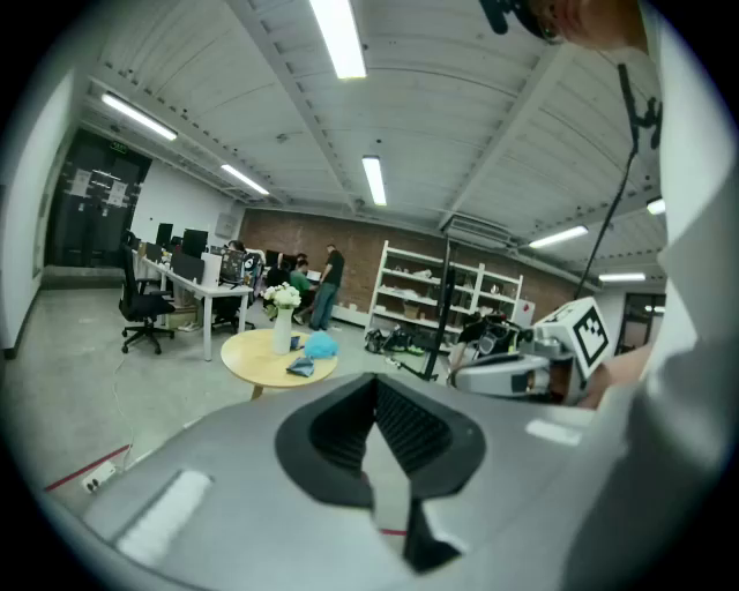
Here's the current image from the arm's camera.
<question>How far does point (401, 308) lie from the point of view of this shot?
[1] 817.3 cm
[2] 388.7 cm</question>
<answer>[2] 388.7 cm</answer>
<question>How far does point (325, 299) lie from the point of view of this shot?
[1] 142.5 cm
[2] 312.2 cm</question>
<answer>[2] 312.2 cm</answer>
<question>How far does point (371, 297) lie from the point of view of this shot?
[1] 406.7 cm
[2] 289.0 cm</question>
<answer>[1] 406.7 cm</answer>
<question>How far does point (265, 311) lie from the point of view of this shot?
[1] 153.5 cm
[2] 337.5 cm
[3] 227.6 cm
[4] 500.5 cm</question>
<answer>[2] 337.5 cm</answer>
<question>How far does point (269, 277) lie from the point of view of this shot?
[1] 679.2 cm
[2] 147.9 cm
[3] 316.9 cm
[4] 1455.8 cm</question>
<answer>[3] 316.9 cm</answer>
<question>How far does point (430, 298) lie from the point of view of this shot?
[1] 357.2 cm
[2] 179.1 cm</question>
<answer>[1] 357.2 cm</answer>
